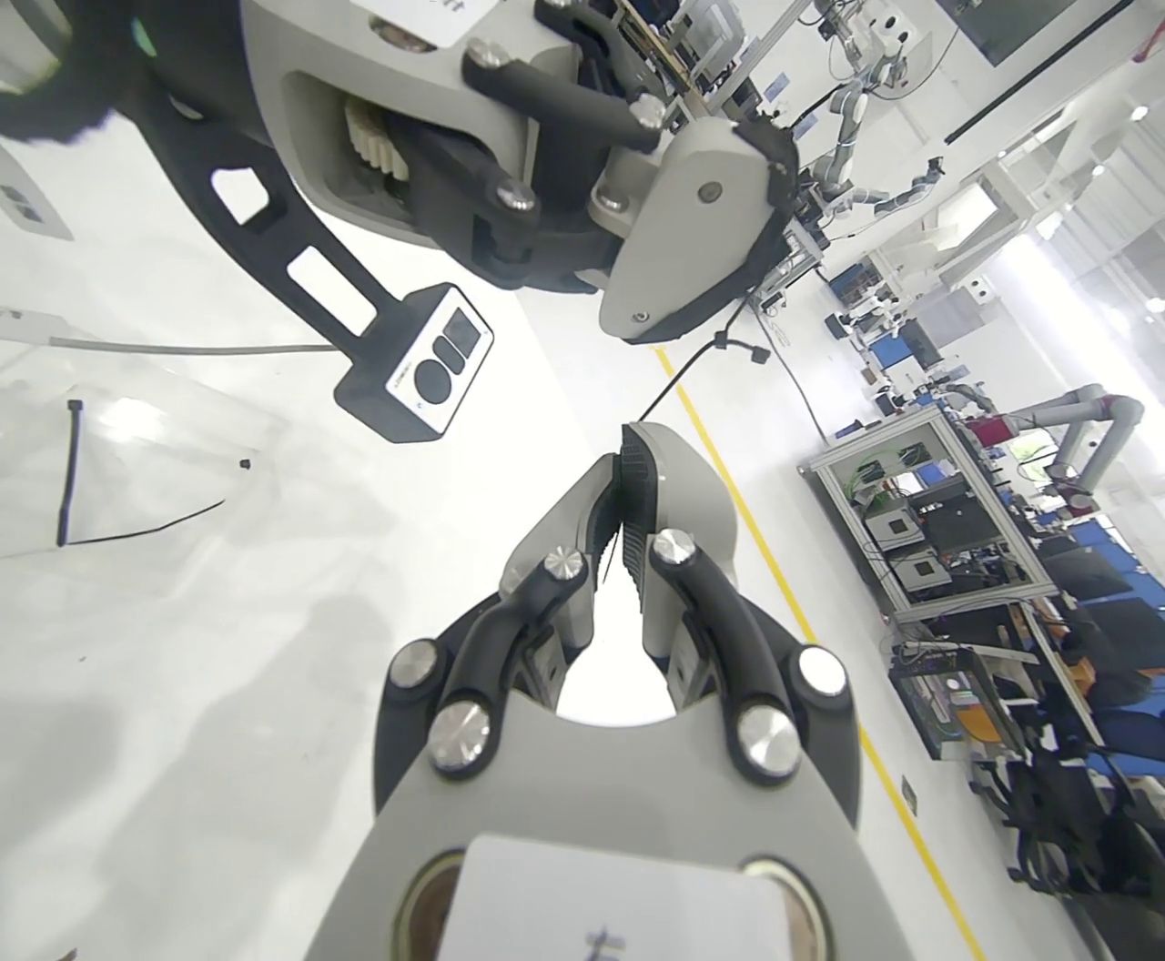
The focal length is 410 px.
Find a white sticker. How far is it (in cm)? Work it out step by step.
Pixel: (528, 899)
Opposite edges: (454, 898), (782, 898)
Size in the image = 782 − 454 = 328 px
Actual size ≈ 3.4 cm
Depth = focal length × actual size ÷ size in the image = 410 × 3.4 ÷ 328 = 4.2 cm
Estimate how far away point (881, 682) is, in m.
2.288
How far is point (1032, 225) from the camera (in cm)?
459.5
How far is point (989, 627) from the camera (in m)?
2.556
